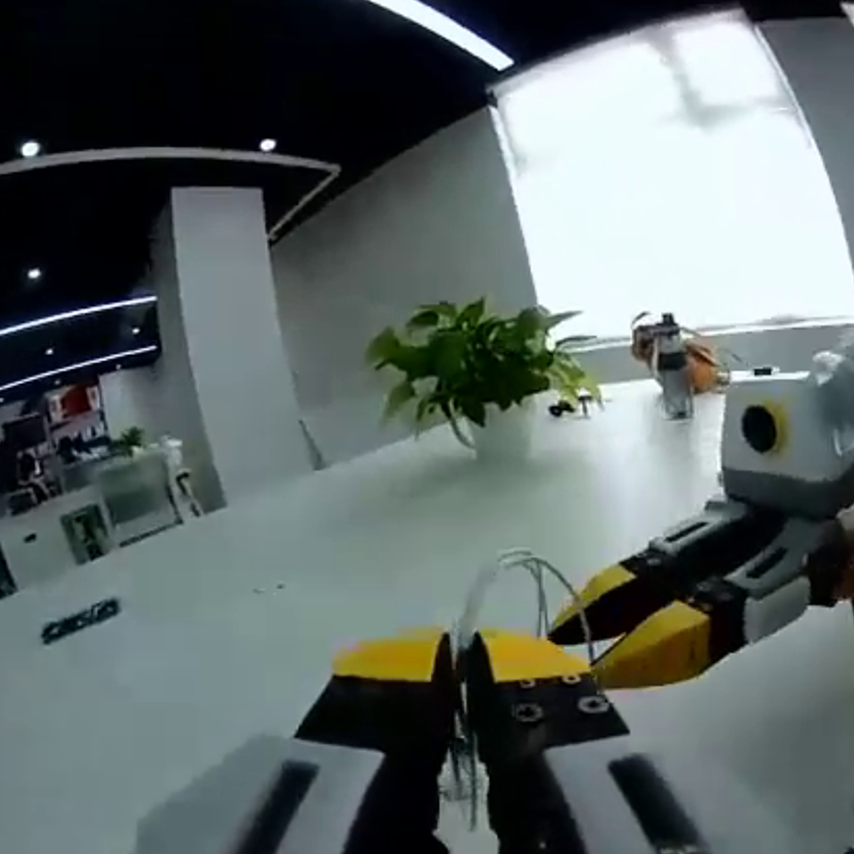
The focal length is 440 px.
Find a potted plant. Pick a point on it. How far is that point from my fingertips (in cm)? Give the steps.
Where the fingertips would meet: at (442, 600), depth ≈ 12.4 cm
Potted plant: at (475, 359), depth ≈ 82.3 cm
Forward = object depth - fingertip depth = 82.3 - 12.4 = 69.9 cm
Right of the fingertips ≈ 4.9 cm
Down from the fingertips ≈ -18.6 cm
Straight-line distance = sqrt(forward^2 + right^2 + down^2) = sqrt(69.9^2 + 4.9^2 + (-18.6)^2) = 72.5 cm
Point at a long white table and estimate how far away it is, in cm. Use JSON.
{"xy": [183, 633], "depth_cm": 40.2}
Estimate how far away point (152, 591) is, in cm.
52.1
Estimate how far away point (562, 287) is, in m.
2.25
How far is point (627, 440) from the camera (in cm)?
84.0
